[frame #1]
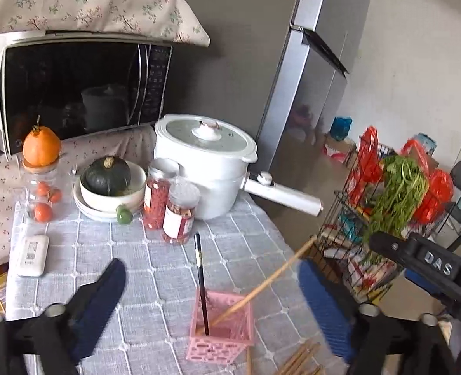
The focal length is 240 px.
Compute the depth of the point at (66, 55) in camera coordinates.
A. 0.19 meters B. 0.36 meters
B
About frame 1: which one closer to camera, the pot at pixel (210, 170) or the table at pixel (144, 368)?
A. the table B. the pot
A
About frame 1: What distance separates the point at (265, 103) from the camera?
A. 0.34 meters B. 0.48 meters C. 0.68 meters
C
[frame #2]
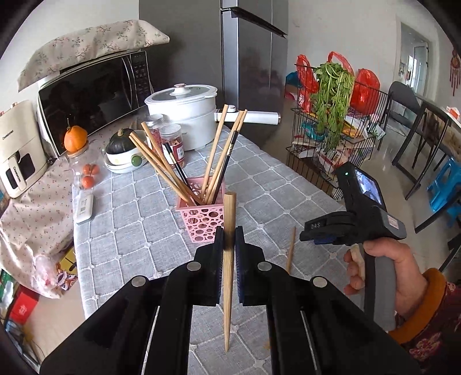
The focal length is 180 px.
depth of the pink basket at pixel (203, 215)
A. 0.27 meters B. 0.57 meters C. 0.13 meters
A
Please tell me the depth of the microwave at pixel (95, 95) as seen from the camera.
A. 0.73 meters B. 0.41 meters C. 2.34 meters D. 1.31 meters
B
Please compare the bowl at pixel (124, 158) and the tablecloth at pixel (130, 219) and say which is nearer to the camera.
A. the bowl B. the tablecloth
B
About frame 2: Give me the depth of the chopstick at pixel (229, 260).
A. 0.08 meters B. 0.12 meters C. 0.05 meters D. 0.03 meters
B
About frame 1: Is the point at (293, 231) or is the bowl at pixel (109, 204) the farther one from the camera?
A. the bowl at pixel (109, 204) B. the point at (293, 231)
B
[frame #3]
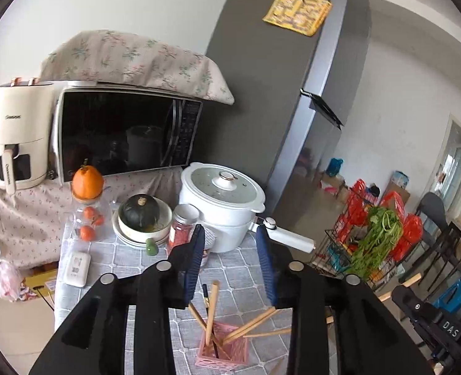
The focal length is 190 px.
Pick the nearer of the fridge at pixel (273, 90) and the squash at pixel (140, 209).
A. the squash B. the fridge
A
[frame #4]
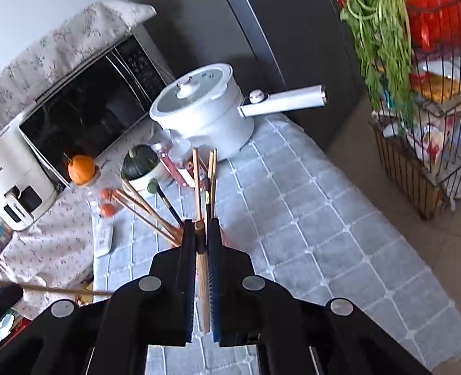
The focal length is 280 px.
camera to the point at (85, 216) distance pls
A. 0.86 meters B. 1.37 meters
A
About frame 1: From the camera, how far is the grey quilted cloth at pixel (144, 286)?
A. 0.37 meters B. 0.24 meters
A
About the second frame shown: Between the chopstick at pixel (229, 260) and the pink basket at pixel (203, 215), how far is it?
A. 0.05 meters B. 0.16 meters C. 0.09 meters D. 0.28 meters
B
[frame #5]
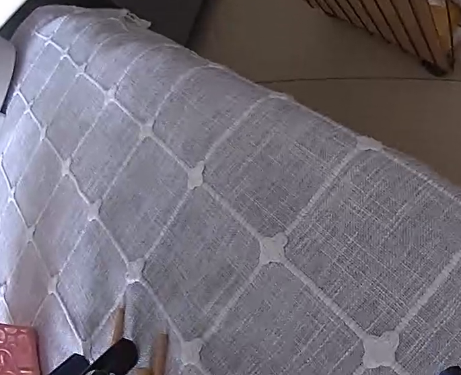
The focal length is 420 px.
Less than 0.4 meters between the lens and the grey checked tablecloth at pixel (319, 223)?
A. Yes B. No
A
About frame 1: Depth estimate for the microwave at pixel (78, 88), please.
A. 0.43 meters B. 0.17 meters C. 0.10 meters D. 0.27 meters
A
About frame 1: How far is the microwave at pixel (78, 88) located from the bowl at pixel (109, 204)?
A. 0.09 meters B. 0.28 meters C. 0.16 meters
B
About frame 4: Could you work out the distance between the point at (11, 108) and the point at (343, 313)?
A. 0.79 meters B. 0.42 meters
A
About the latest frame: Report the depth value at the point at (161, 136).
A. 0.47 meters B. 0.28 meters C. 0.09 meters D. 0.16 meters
B
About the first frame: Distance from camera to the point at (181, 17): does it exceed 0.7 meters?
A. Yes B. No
B
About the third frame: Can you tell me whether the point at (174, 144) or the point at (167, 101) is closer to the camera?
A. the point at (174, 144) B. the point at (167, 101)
B
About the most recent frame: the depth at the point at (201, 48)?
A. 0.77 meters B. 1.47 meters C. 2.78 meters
A
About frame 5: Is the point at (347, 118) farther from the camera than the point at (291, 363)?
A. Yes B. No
A
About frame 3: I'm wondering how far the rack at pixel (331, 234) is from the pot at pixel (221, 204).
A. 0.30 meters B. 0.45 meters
B
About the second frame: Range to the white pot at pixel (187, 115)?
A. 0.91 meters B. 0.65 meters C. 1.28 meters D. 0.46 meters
D
